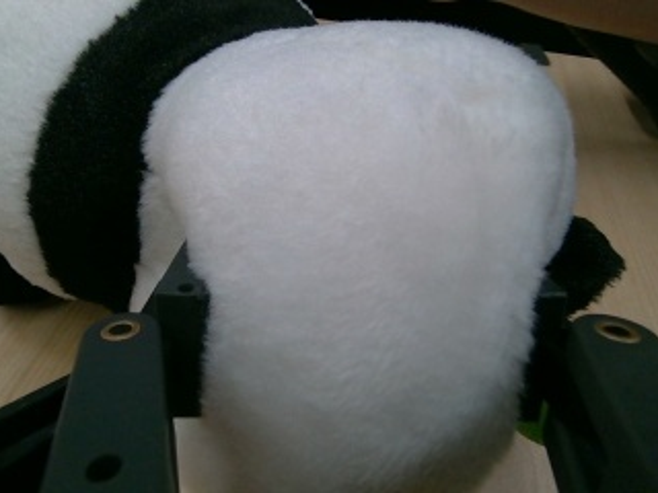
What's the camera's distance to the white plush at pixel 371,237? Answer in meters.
approx. 0.070 meters

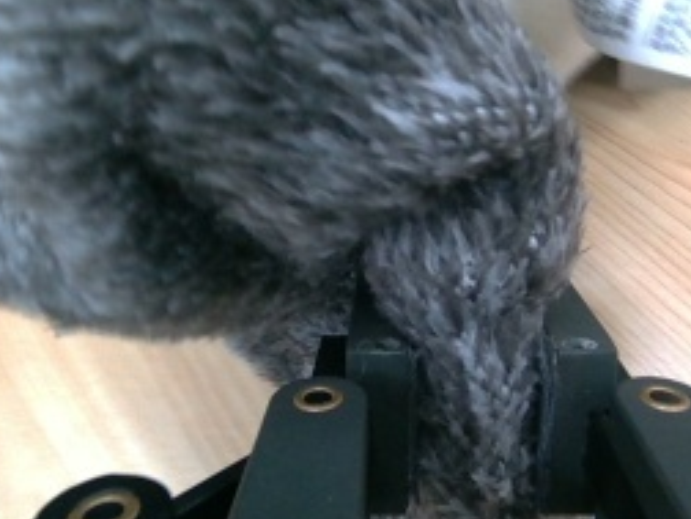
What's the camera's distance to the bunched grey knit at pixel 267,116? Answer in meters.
approx. 0.073 meters

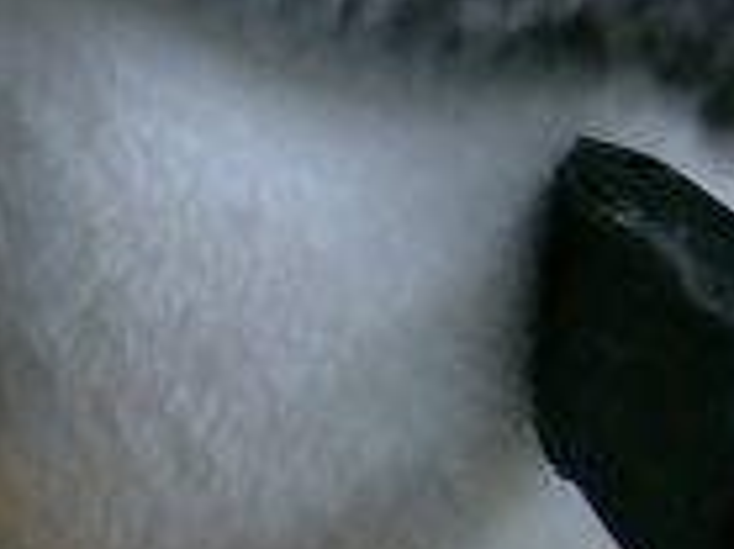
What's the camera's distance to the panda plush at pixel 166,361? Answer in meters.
approx. 0.075 meters

